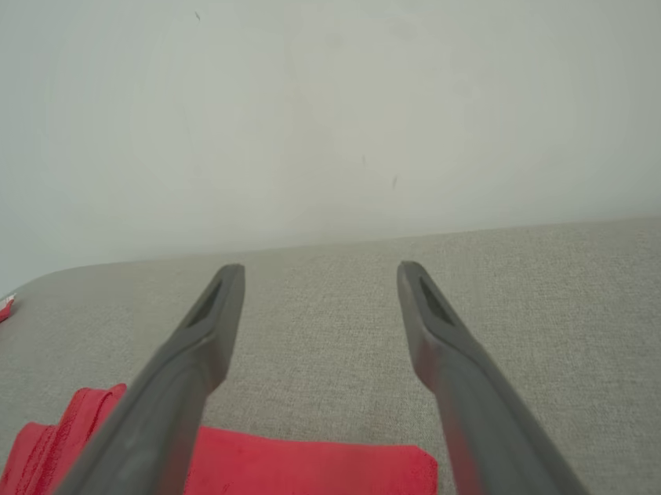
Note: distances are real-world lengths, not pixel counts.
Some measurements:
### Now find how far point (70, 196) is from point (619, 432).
0.797 m

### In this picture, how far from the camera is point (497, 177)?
0.452 m

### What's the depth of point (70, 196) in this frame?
0.679 m

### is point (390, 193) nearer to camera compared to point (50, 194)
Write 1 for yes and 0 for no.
1

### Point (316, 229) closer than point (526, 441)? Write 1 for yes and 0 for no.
0

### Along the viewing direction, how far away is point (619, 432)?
0.160 m

